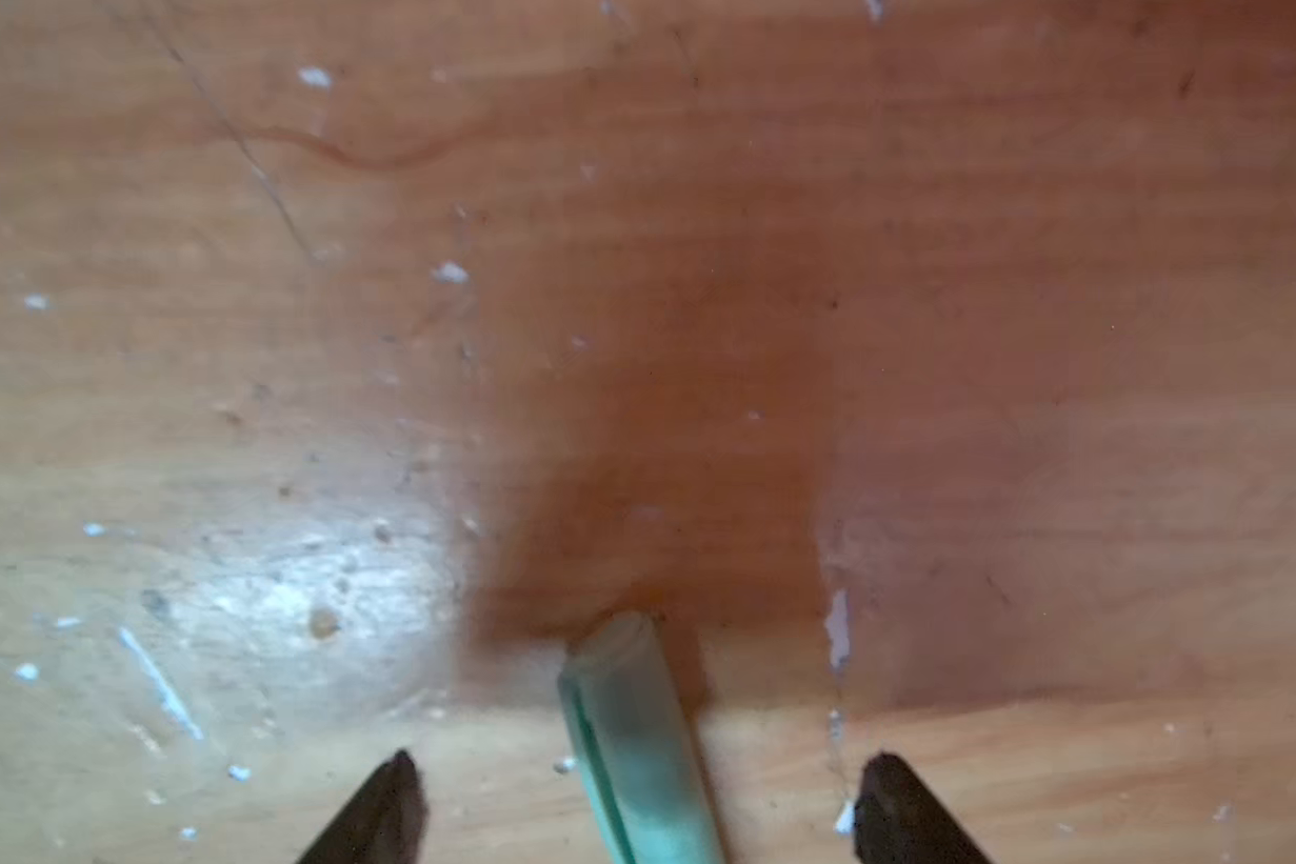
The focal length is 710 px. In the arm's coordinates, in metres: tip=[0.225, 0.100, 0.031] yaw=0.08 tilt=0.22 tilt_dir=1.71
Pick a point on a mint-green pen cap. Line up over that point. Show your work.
Mint-green pen cap: at (656, 818)
Going straight down, the gripper lands at: (635, 758)
Error right in the picture: about 0.003 m
Error up in the picture: about -0.010 m
Picture right, in the arm's axes = (cos(yaw), sin(yaw)) = (cos(0.08), sin(0.08)) = (0.997, 0.080)
Picture up, in the arm's axes = (-sin(yaw), cos(yaw)) = (-0.080, 0.997)
Move = error right * picture right + error up * picture up = 0.003 * (0.997, 0.080) + (-0.010) * (-0.080, 0.997) = (0.004, -0.010) m
New position = tip + move = (0.225, 0.100) + (0.004, -0.010) = (0.229, 0.090) m
Distance to move = sqrt(0.004^2 + (-0.010)^2) = 0.011 m
Lined up to begin with (within 0.02 m)? 0.011 < 0.02, so yes
